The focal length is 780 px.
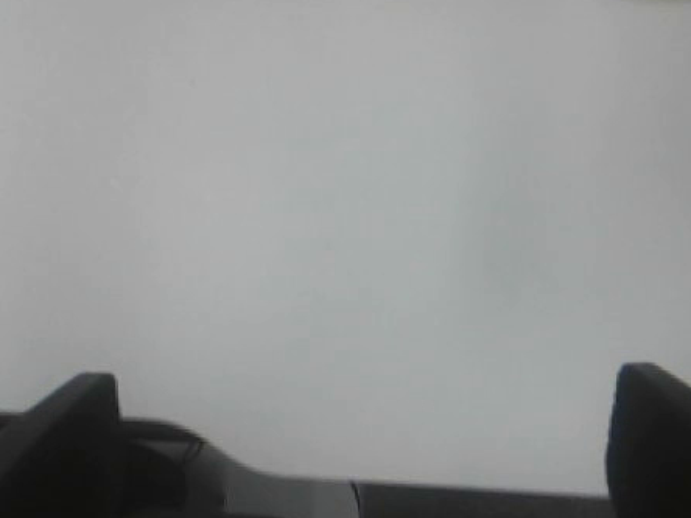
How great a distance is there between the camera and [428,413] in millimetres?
372

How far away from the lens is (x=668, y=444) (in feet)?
0.334

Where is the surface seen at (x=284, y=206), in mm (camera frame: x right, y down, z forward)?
(-29, -25, 371)

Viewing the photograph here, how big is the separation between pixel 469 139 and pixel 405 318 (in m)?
0.089

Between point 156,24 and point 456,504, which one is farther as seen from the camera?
point 456,504

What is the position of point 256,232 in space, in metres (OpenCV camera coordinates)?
(-0.043, -0.013, 0.374)

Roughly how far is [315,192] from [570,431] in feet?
0.536

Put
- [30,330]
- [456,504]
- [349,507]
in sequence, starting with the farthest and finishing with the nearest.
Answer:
1. [456,504]
2. [349,507]
3. [30,330]

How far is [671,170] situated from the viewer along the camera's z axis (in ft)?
1.151

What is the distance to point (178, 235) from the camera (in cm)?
37.8

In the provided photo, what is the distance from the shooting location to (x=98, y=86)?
377 millimetres

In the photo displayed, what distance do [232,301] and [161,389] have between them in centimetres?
5.6

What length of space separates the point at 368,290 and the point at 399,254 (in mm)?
23

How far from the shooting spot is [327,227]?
37.0 centimetres

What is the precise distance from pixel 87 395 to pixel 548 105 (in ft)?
0.959

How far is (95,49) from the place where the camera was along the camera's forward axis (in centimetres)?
37.6

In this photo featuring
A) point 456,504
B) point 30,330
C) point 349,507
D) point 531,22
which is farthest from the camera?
point 456,504

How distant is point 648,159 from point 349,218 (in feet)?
0.457

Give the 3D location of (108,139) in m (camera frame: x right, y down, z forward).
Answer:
(-0.115, -0.058, 0.378)

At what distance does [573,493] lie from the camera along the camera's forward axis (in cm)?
36.9

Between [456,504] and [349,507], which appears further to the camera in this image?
[456,504]

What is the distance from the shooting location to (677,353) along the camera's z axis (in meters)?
0.357

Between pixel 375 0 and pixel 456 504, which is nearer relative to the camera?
pixel 375 0
